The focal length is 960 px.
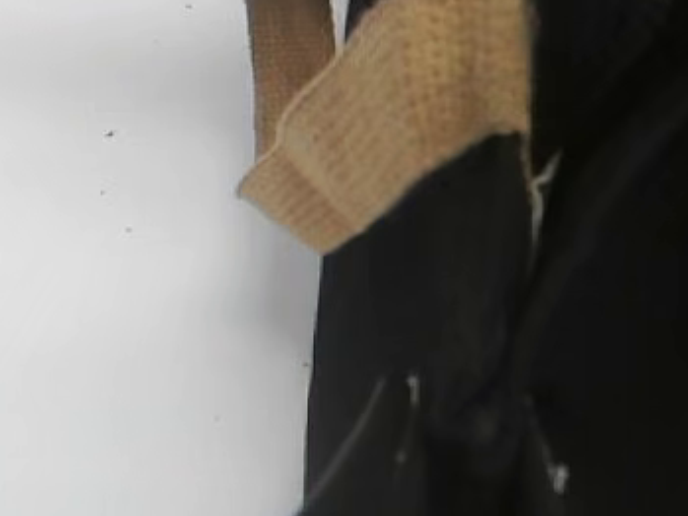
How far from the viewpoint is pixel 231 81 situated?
0.820 ft

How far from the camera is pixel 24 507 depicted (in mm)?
216

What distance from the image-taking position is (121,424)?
219mm

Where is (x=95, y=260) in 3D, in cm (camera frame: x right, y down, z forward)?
(-5.7, 0.0, 23.5)

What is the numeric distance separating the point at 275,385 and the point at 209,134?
67 millimetres

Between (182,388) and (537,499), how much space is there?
0.142 m

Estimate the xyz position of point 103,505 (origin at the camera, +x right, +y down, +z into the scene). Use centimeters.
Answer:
(-4.9, 5.1, 21.3)

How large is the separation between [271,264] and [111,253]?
0.125 ft

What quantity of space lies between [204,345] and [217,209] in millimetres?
34

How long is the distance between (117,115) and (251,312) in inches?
2.57

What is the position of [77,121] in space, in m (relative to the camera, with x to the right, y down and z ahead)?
(-0.066, -0.035, 0.251)

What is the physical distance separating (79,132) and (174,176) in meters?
0.028

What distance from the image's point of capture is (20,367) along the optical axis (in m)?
0.228

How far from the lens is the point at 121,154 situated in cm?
24.6

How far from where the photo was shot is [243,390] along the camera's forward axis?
21.8cm

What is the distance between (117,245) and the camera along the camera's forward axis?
23.6 cm

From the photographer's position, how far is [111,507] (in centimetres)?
21.3

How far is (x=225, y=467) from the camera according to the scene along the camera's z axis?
213 mm
